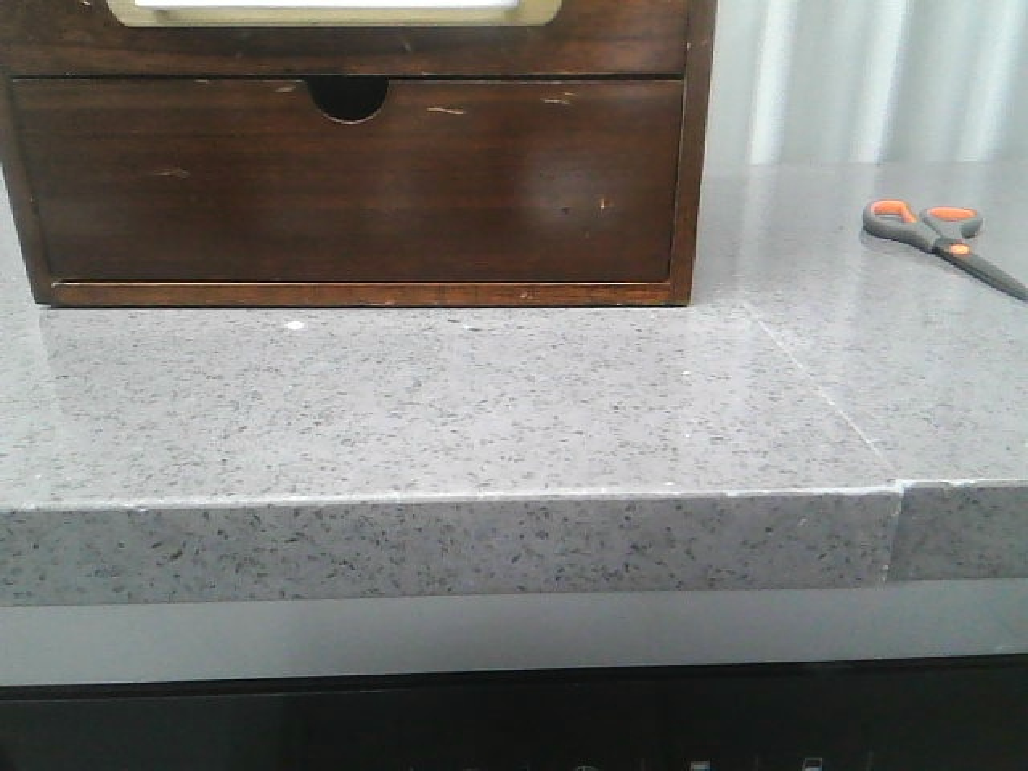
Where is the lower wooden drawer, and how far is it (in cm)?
(129, 182), 39.7 cm
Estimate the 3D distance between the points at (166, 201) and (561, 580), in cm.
28.3
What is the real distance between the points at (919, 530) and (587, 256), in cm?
20.8
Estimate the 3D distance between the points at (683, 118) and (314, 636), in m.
0.287
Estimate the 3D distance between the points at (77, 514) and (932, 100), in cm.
97.6
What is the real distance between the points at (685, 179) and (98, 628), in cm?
32.3
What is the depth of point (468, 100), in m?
0.382
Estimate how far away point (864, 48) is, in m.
0.846
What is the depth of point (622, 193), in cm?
39.7
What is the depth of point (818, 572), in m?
0.271
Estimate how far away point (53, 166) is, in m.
0.393
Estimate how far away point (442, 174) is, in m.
0.395
